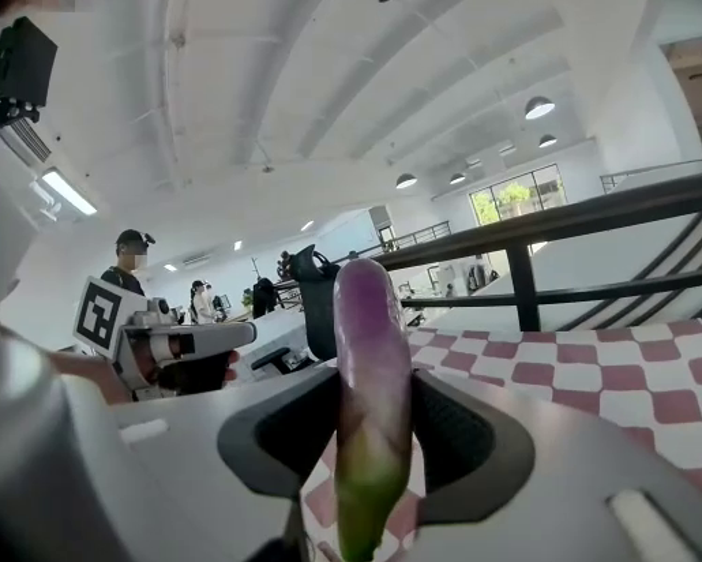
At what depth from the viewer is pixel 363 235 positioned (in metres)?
5.93

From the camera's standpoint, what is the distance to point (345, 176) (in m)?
5.03

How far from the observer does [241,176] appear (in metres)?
4.16

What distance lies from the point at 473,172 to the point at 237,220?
6424 mm

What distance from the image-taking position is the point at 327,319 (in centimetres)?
103.7

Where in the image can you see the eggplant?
[372, 378]

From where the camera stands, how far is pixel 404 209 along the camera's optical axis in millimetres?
5796

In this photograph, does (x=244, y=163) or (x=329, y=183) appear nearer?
(x=244, y=163)

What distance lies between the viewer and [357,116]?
3.52 m

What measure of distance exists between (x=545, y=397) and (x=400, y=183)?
4.77 metres

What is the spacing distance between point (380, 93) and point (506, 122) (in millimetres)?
3339

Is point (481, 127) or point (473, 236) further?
point (481, 127)

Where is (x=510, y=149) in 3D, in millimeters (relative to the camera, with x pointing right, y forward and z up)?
(4100, 3886, 3480)

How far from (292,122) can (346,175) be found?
2062mm

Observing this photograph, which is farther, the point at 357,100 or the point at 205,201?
the point at 205,201

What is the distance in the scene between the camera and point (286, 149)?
402.0 cm

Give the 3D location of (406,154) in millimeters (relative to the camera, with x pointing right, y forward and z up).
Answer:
(1546, 5246, 3660)

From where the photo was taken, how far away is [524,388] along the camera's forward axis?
0.29 m
